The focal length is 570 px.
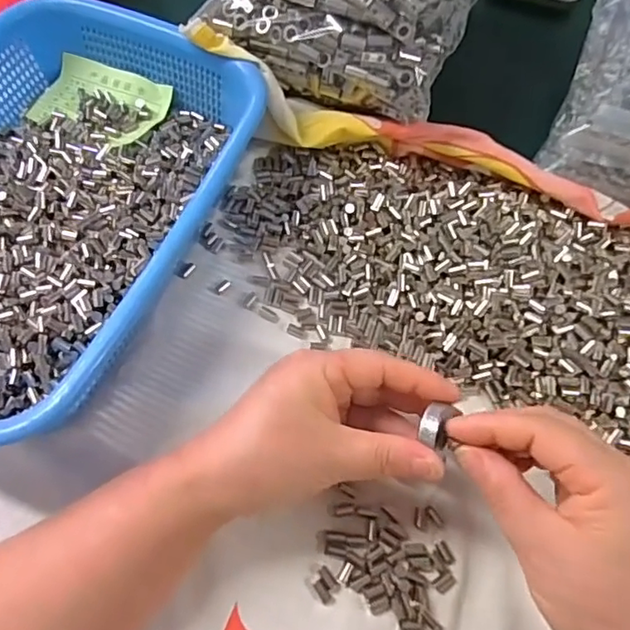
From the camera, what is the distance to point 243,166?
0.409 metres

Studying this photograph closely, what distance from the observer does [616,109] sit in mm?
340

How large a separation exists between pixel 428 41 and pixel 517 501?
0.263m

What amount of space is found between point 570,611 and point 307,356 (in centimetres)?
14.4

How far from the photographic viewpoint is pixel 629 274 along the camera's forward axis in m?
0.378

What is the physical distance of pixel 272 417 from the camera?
26.9 cm

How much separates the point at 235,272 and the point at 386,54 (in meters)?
0.164

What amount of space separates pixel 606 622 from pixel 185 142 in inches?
13.62

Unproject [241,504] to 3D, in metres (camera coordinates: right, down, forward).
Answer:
(-0.035, 0.086, 0.265)

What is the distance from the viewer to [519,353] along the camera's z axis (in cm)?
35.1

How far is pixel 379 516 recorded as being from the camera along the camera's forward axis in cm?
32.0

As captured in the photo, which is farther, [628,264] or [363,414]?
[628,264]

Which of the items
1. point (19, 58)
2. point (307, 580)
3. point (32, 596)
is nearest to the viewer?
point (32, 596)

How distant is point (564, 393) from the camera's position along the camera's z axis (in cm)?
34.6

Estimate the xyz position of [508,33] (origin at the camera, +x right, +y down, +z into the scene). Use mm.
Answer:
(171, -252, 513)

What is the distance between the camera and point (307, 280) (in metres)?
0.374

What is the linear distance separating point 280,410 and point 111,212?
0.176 metres

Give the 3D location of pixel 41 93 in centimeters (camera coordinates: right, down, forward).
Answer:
(-21.0, -17.0, 40.7)

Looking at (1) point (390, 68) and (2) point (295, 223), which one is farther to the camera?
(2) point (295, 223)

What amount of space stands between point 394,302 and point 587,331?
0.111 m

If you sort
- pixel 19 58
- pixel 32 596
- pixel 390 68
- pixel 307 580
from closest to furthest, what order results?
pixel 32 596, pixel 307 580, pixel 390 68, pixel 19 58

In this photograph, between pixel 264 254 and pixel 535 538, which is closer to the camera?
pixel 535 538

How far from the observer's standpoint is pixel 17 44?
1.219 ft
